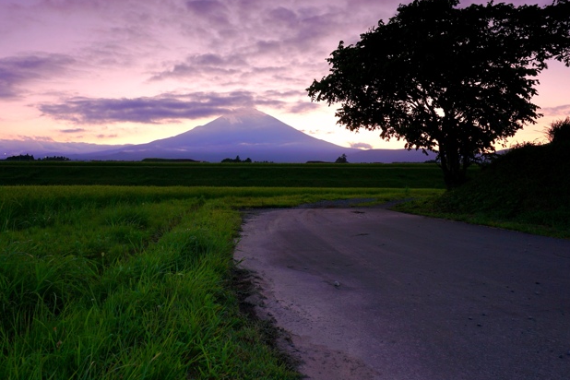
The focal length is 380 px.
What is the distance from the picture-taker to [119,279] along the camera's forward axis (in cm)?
421

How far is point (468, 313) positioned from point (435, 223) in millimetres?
7187

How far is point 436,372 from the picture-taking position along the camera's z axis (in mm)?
3130

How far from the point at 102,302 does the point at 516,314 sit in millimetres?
4098

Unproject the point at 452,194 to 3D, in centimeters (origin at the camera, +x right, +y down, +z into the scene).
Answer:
(582, 5, 1450)

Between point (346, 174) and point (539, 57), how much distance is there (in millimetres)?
36770

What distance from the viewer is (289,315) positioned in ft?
13.8

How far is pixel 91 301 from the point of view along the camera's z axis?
12.0 ft

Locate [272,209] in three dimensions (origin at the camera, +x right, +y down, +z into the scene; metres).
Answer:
(-0.61, 0.76, 16.07)

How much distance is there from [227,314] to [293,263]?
2.76 metres

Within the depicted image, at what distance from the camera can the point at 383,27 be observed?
14694mm

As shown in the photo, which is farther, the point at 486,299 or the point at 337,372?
the point at 486,299

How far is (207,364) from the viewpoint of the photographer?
280 cm

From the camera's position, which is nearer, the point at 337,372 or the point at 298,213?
the point at 337,372

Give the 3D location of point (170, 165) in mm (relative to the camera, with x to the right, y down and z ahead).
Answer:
(-18593, -3958, 59696)

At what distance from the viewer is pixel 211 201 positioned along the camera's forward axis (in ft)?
56.9

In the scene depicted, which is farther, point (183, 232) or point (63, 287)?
point (183, 232)

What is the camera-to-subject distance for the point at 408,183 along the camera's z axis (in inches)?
1836

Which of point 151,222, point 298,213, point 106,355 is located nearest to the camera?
point 106,355

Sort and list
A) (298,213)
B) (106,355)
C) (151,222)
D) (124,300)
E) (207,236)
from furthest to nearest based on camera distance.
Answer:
(298,213), (151,222), (207,236), (124,300), (106,355)

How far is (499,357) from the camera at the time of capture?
133 inches

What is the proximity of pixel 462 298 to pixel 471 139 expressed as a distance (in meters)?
12.0

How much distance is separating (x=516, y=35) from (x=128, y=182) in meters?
40.4
